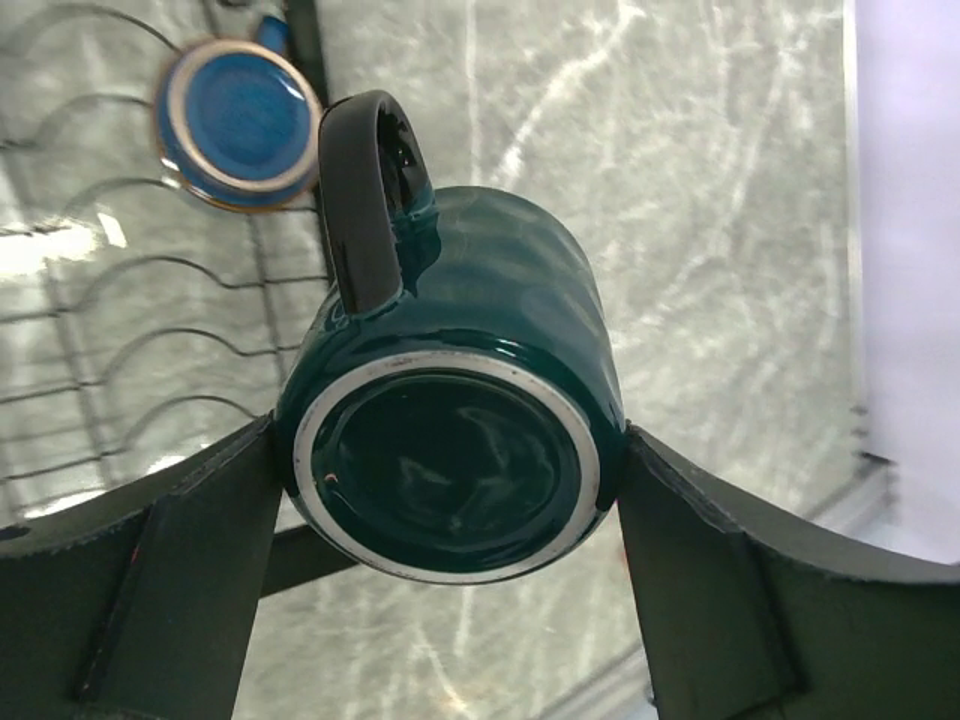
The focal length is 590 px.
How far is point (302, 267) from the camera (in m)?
0.33
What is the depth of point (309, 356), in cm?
12.3
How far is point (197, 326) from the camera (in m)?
0.31
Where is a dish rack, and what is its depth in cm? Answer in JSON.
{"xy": [147, 344], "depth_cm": 29.8}
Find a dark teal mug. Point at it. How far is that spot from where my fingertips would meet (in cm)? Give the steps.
Where the fingertips would meet: pixel (454, 433), depth ≈ 14.9 cm
Dark teal mug: pixel (452, 411), depth ≈ 12.4 cm
Ahead = object depth - fingertip depth = 12.4 - 14.9 = -2.5 cm
Right of the fingertips ≈ 0.1 cm
Down from the fingertips ≈ -0.8 cm
Straight-line distance = √(ahead² + right² + down²) = √((-2.5)² + 0.1² + (-0.8)²) = 2.6 cm
